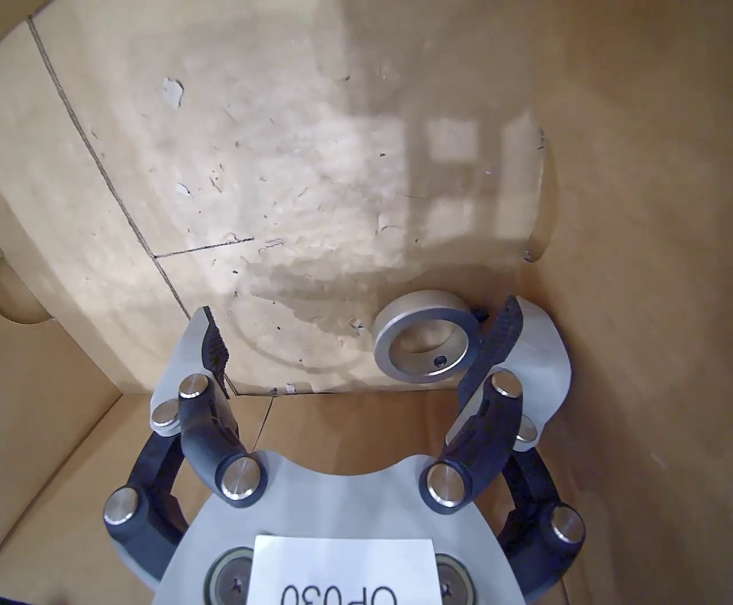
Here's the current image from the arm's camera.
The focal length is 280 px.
**distance the surface at (57, 180) and the surface at (253, 142)**
Straight line: 10.5 cm.

**How far from the camera would you say the surface at (57, 180) is?**
I'd say 12.8 cm.

**Which one is more distant from the lens: the surface at (490, 71) or the surface at (268, 193)?**
That's the surface at (268, 193).

